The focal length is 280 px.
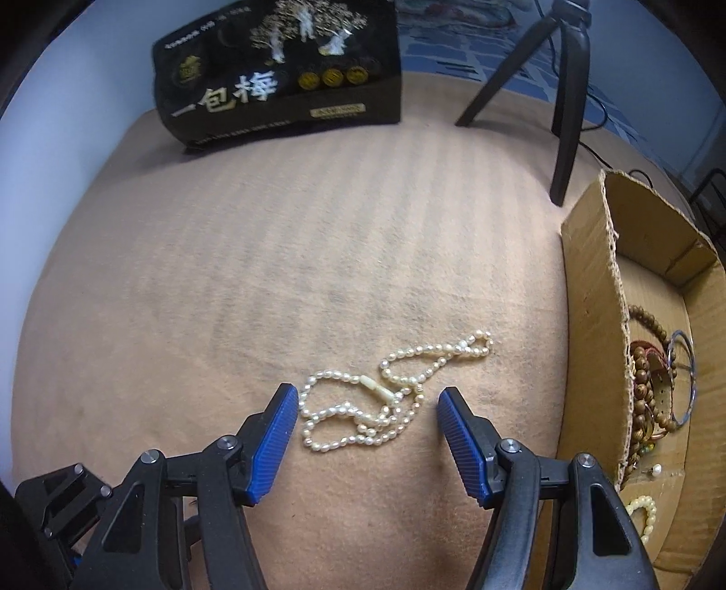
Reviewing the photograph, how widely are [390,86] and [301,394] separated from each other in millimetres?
240

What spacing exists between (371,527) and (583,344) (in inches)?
5.32

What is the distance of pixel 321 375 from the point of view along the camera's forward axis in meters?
0.133

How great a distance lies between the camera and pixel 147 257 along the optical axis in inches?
6.91

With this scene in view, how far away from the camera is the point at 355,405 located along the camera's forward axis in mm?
126

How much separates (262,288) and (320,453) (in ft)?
0.314

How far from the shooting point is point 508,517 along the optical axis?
0.152 feet

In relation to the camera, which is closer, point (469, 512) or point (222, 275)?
point (469, 512)

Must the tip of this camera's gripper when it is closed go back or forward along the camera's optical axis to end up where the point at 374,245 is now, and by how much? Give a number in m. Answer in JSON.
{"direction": "forward", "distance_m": 0.030}

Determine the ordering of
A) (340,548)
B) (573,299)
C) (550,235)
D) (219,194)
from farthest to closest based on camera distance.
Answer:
1. (219,194)
2. (550,235)
3. (573,299)
4. (340,548)

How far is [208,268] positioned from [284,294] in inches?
2.51

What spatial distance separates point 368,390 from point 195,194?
22.0 cm

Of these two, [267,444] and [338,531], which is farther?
[338,531]

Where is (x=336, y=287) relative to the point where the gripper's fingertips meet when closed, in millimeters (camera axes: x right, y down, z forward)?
(-16, -52, 21)

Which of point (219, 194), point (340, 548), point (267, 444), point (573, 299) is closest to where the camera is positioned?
point (267, 444)

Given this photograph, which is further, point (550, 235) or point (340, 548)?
point (550, 235)

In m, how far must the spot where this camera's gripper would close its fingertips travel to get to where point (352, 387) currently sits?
0.007

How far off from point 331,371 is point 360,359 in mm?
15

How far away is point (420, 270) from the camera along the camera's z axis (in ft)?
0.496

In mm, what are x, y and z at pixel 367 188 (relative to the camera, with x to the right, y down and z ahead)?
(2, -88, 179)

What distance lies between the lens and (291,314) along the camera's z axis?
14.7cm

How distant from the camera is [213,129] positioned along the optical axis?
7.74 inches

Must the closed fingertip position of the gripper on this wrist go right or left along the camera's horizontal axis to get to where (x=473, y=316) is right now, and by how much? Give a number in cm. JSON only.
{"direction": "right", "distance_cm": 5.6}

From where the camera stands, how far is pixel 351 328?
0.141m

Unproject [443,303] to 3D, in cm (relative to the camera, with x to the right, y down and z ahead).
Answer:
(4.1, -0.6, 14.3)

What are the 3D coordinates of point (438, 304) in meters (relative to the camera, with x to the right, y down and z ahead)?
(0.038, -0.005, 0.143)

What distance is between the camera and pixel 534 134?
0.208m
